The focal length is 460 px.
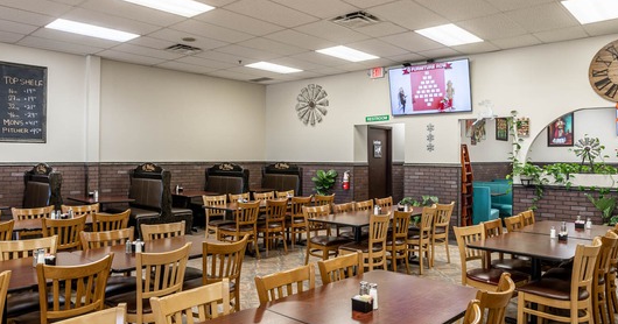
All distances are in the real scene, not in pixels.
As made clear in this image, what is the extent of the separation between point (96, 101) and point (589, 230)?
7.79m

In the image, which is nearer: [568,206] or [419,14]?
[419,14]

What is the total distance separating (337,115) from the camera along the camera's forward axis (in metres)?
10.1

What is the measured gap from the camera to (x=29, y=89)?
24.6 ft

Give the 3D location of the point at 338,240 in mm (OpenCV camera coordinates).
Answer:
(382, 1030, 6049)

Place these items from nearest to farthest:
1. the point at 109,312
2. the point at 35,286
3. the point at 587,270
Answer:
the point at 109,312 → the point at 35,286 → the point at 587,270

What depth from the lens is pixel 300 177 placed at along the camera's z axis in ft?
34.4

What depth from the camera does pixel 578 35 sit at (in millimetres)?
6850

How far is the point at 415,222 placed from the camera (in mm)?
7736

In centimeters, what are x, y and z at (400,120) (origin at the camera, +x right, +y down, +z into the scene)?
(179, -81, 912)

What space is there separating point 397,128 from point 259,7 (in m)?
6.88

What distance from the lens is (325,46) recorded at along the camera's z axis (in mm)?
7518

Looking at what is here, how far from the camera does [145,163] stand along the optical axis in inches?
356

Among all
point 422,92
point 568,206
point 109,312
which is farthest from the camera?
point 422,92

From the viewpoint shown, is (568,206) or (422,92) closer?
(568,206)

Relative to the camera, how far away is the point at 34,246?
11.9 ft

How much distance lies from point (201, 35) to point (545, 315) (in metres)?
5.59

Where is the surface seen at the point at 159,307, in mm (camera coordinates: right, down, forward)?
(-700, 676, 2115)

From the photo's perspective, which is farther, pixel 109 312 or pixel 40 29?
pixel 40 29

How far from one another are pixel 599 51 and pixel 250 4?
5.14m

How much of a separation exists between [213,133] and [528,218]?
6.80 metres

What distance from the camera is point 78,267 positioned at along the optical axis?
2.80 metres

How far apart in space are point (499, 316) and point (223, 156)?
875cm
